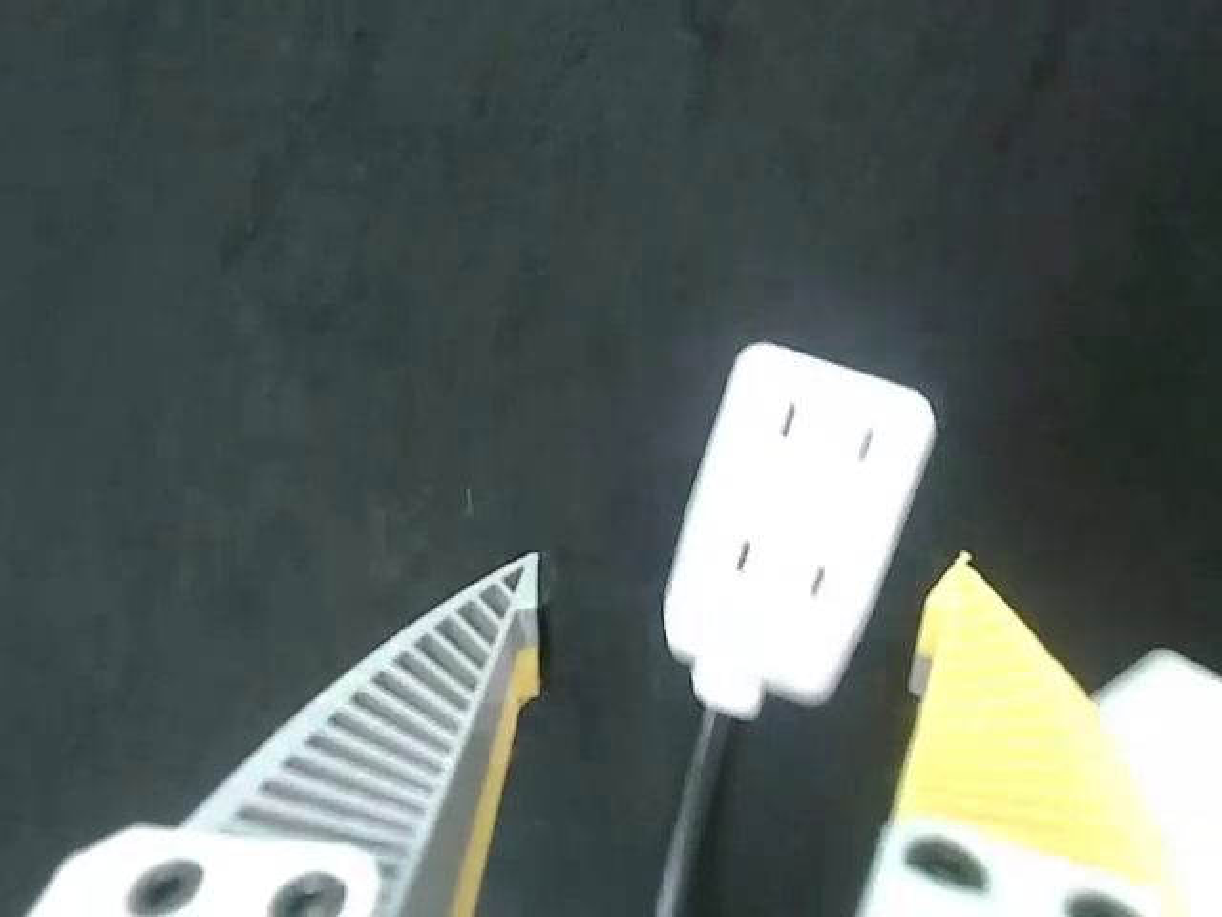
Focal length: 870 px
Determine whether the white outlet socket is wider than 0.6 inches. yep
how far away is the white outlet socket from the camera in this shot about 5 inches
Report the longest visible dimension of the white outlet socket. about 2 inches
